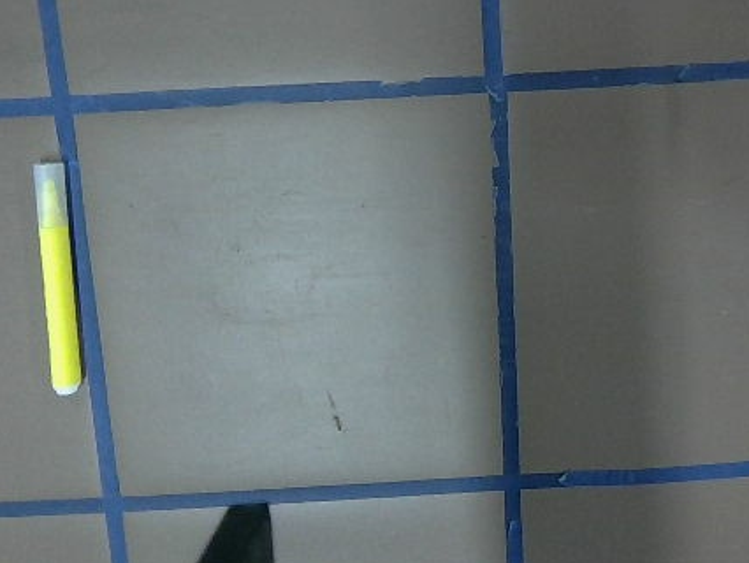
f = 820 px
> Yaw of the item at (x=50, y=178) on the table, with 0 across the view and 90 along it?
88°
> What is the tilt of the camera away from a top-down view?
15°
